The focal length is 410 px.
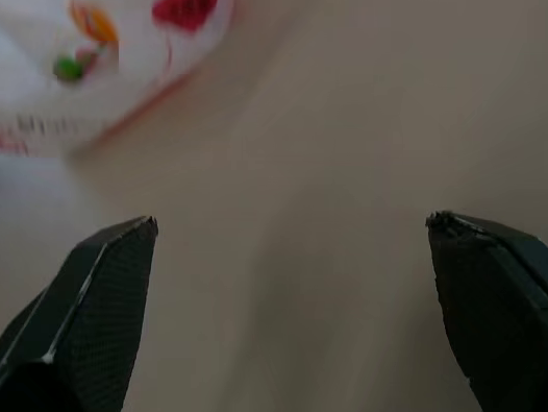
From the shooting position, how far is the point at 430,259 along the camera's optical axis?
91 mm

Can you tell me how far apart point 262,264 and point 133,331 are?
0.056m

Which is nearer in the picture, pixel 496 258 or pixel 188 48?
pixel 496 258

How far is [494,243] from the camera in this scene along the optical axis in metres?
0.074

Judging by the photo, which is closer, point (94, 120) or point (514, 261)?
point (514, 261)

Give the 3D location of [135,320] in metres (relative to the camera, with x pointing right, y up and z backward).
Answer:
(-0.028, -0.023, -0.083)

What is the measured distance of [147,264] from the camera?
9.4cm

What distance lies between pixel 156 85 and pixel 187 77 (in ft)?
0.077

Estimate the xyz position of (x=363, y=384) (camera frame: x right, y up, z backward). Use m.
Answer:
(0.019, -0.038, -0.091)

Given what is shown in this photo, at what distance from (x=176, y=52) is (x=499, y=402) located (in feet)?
0.705

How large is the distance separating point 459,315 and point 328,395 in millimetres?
36

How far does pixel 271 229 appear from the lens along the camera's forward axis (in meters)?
0.137

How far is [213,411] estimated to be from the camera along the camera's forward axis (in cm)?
11.2

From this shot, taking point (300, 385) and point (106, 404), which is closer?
point (106, 404)

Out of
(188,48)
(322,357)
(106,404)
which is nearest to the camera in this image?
(106,404)

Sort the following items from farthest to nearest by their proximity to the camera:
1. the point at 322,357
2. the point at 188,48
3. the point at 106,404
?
the point at 188,48 > the point at 322,357 > the point at 106,404

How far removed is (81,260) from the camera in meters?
0.070

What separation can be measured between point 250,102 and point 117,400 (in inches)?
5.33

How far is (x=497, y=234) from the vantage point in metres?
0.076

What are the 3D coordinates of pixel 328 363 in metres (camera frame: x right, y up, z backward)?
(0.013, -0.038, -0.102)

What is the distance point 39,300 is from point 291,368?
6.8 centimetres

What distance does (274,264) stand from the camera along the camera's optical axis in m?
0.130

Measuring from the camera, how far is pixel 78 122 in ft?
0.848
